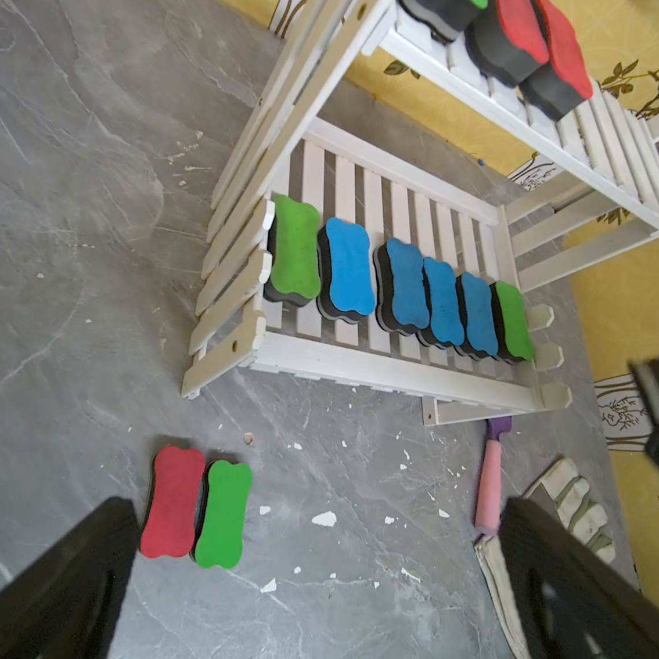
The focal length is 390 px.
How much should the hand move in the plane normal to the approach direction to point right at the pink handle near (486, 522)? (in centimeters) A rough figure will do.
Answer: 20 centimeters to the right / 33 centimeters down
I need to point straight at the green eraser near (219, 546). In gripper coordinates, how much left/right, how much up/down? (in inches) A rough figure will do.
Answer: 3 inches to the left / 8 inches down
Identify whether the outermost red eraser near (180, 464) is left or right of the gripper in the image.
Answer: left
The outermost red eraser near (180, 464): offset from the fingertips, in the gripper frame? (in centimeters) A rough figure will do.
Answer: 11 centimeters to the left / 16 centimeters down / 16 centimeters forward
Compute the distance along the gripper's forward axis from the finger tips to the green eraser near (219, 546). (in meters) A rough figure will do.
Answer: 0.13 meters
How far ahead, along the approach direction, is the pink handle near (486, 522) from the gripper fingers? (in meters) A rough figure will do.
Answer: 0.23 meters
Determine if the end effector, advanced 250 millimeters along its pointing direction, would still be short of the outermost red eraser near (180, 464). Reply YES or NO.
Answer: NO
